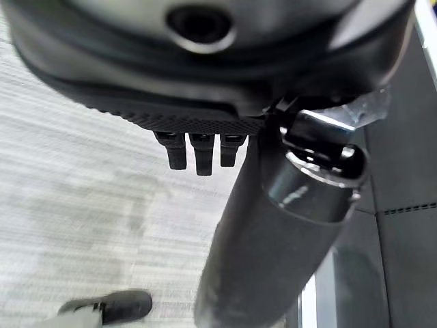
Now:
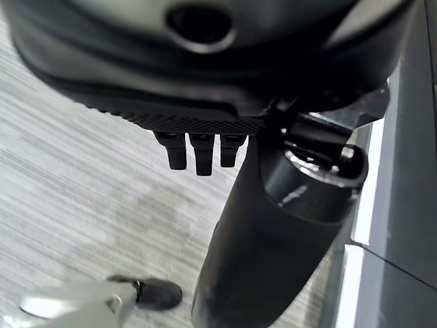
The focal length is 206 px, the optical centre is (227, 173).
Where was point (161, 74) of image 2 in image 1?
on the gripper
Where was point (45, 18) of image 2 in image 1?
on the gripper
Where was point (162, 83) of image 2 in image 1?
on the gripper
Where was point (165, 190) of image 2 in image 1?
[106, 197]
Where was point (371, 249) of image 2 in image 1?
hidden
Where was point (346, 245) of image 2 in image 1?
hidden
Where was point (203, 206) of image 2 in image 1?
[154, 199]
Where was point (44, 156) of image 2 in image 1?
out of view
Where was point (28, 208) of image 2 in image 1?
out of view
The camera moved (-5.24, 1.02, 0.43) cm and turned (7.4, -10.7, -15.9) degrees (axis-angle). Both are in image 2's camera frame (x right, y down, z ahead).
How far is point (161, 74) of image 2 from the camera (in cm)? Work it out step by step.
Same point in image 1: it moves with the camera, so can't triangulate
Estimated depth ~ 5.1 cm
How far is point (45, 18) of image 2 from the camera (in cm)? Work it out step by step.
Same point in image 1: it moves with the camera, so can't triangulate
Estimated depth ~ 4.3 cm
